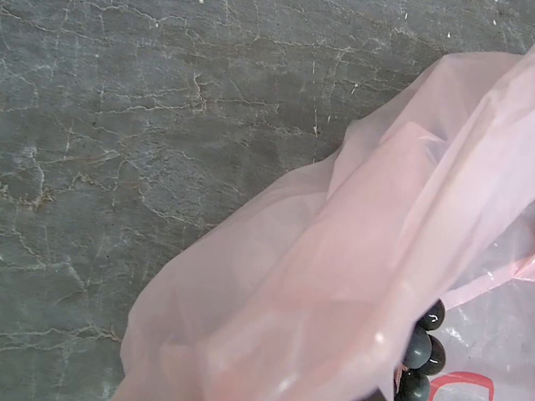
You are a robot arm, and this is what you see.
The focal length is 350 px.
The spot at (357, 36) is 0.0 inches above the work surface.
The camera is 7.2 inches above the work surface.
